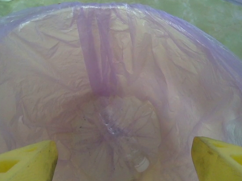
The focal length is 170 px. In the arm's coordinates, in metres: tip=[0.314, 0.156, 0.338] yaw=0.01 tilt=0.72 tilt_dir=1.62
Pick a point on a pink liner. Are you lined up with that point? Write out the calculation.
Pink liner: at (111, 62)
Going straight down, the gripper lands at: (128, 134)
Error right in the picture ≈ -0.018 m
Error up in the picture ≈ 0.099 m
Picture right, in the arm's axes = (cos(yaw), sin(yaw)) = (cos(0.01), sin(0.01)) = (1.000, 0.010)
Picture up, in the arm's axes = (-sin(yaw), cos(yaw)) = (-0.010, 1.000)
Move = error right × picture right + error up × picture up = -0.018 × (1.000, 0.010) + 0.099 × (-0.010, 1.000) = (-0.019, 0.099) m
Goal = tip + move = (0.314, 0.156) + (-0.019, 0.099) = (0.295, 0.255) m
Distance to move = √((-0.019)² + 0.099²) = 0.101 m
Lined up (within 0.02 m)? 0.101 ≥ 0.02, so no
